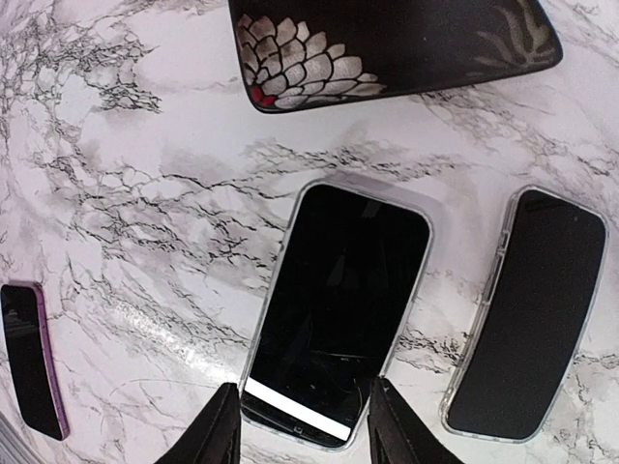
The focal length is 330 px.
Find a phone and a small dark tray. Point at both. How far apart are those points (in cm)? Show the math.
Phone: at (349, 270), depth ≈ 16.9 cm
Small dark tray: at (312, 53), depth ≈ 17.7 cm
Offset in the image plane ≈ 12.5 cm
Depth offset = 17.7 - 16.9 = 0.8 cm
Distance = √(offset in the image plane² + depth offset²) = √(12.5² + 0.8²) = 12.5 cm
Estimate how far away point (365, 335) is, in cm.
16.7
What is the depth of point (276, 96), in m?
0.166
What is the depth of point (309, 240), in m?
0.173
